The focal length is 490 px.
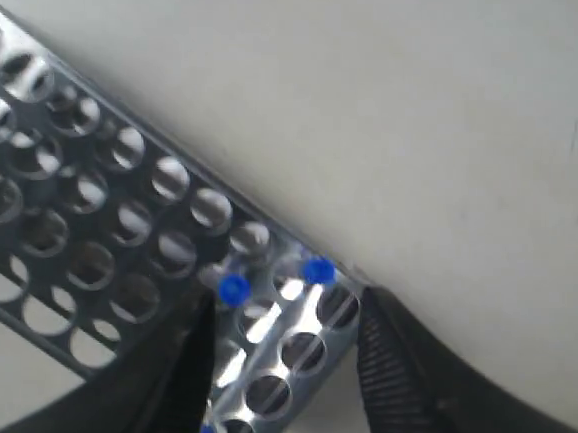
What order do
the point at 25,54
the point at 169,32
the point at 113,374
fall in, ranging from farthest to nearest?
the point at 169,32, the point at 25,54, the point at 113,374

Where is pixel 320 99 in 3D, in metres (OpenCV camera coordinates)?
(0.020, -0.075, 0.313)

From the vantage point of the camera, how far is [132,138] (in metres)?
0.221

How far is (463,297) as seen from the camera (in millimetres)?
329

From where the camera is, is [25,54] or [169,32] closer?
[25,54]

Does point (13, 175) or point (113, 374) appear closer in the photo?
point (113, 374)

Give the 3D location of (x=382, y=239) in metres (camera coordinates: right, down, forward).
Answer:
(0.061, 0.015, 0.321)

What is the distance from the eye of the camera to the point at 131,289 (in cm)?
22.5

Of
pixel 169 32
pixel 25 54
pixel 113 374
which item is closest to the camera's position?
pixel 113 374

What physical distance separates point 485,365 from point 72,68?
0.302m

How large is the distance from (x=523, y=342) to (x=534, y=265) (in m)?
0.052

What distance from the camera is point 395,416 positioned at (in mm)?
92

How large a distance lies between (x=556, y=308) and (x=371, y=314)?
0.929 ft

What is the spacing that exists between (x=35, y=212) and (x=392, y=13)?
242 mm

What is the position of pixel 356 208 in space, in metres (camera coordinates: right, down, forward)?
(0.044, -0.005, 0.318)

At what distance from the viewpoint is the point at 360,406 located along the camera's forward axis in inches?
12.81

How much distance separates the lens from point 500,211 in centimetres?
32.9

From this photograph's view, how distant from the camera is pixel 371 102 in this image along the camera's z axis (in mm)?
317

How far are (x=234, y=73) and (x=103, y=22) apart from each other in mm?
84

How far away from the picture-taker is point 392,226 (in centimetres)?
32.1

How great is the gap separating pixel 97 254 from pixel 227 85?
0.137 metres

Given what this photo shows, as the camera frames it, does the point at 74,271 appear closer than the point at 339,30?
Yes

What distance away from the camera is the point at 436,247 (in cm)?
32.5
